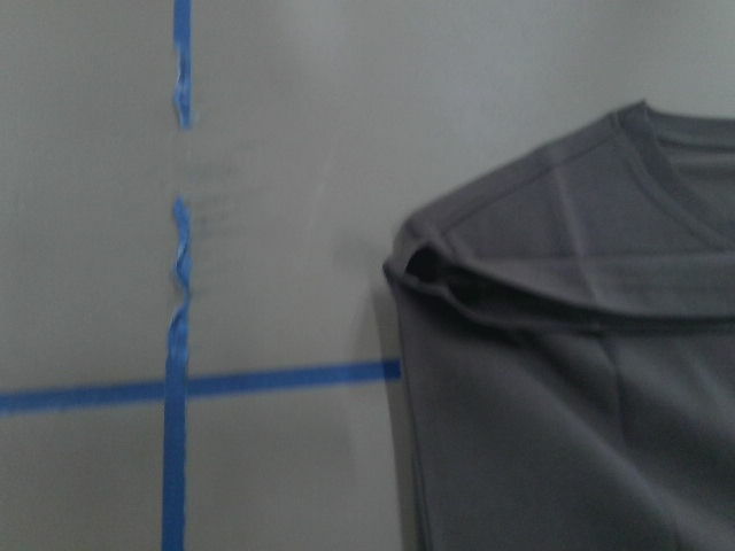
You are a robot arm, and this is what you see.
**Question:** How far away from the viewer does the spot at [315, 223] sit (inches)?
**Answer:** 10.9 in.

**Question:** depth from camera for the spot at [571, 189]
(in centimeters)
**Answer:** 29.3 cm.

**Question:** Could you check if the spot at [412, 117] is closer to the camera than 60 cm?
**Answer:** Yes.

